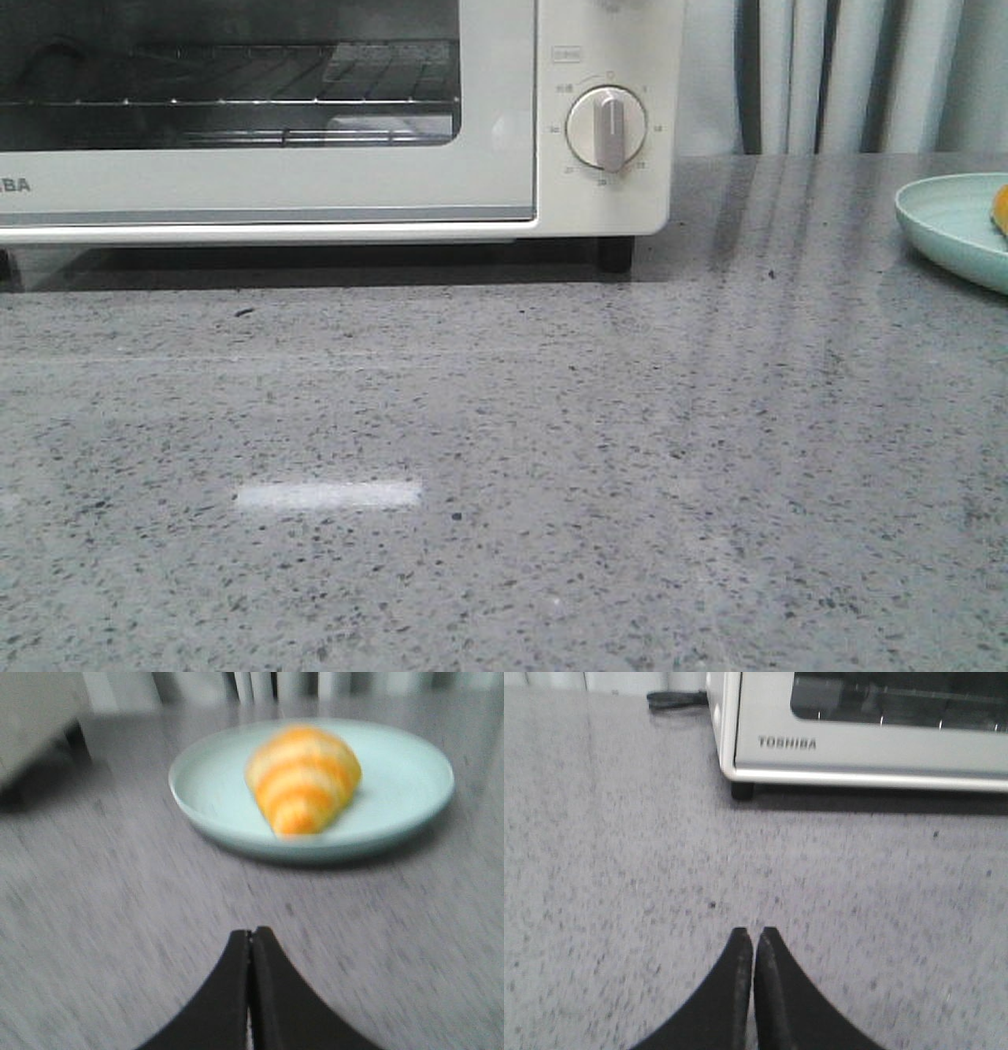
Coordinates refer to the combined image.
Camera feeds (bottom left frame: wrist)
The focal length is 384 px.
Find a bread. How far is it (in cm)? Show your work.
Position in the image: (303, 777)
Opposite edges: (261, 813), (346, 743)
Size in the image = √((346 - 261)² + (813 - 743)²) = 110 px
Physical size ≈ 7.7 cm
Depth = focal length × physical size / size in the image = 384 × 7.7 / 110 = 26.9 cm
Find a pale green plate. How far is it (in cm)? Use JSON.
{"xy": [401, 814], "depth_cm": 27.0}
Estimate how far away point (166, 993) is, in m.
0.17
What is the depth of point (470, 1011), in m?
0.15
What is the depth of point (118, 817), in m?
0.31
